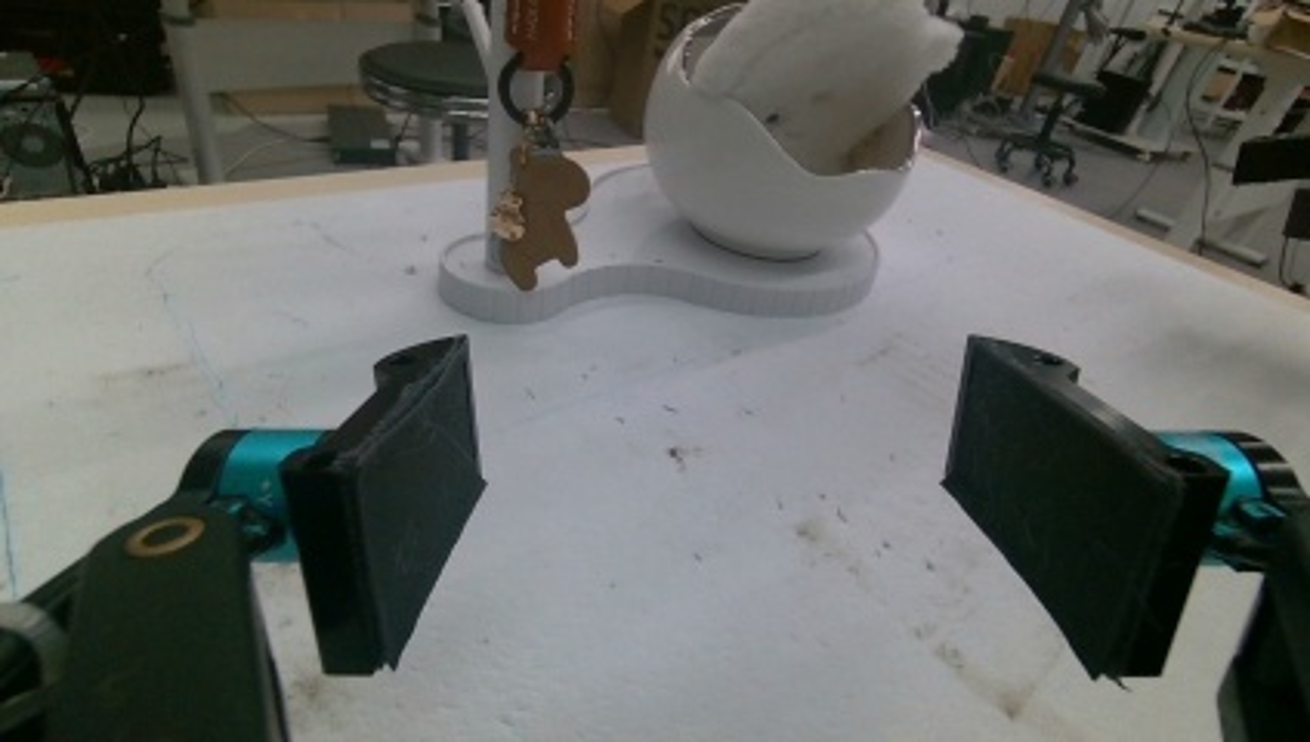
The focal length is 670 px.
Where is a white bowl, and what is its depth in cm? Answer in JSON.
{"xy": [770, 208], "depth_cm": 30.5}
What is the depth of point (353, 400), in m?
0.230
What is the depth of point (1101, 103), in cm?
355.1
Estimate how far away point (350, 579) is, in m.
0.069
